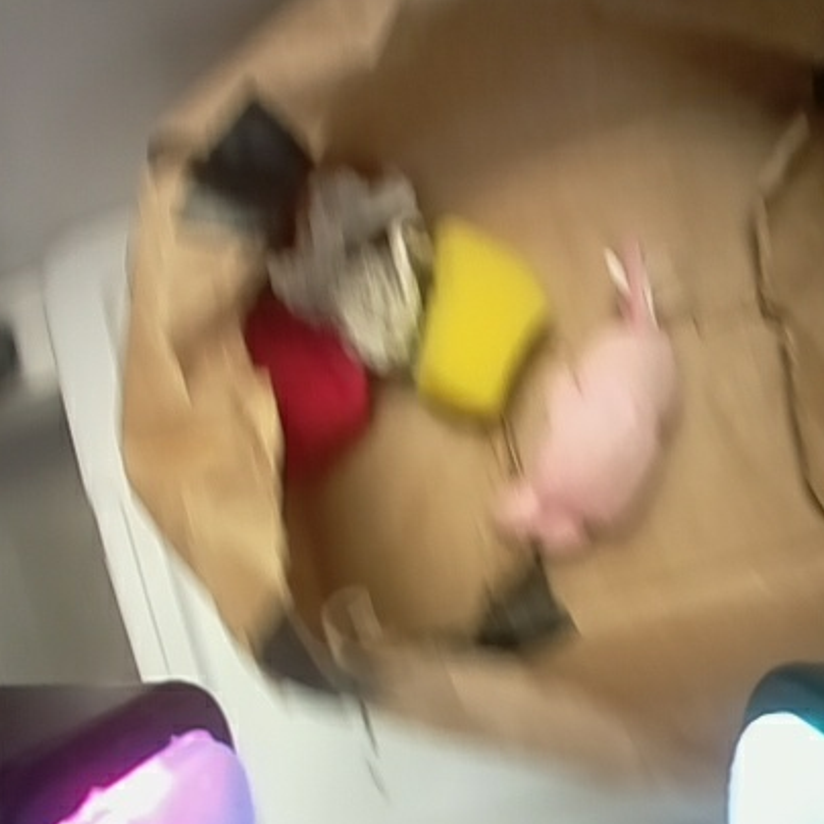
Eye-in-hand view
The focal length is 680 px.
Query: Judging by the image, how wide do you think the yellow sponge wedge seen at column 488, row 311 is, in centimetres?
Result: That'd be about 4.0 centimetres.
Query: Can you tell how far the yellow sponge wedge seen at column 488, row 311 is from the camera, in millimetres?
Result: The camera is 217 millimetres from the yellow sponge wedge seen at column 488, row 311.
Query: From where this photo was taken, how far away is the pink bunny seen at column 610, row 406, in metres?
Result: The pink bunny seen at column 610, row 406 sits about 0.207 metres away.
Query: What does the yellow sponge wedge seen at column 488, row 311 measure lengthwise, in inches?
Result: Roughly 2.3 inches at its longest.
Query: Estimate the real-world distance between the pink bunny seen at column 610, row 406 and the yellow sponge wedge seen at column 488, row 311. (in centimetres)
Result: It comes to 5.0 centimetres.
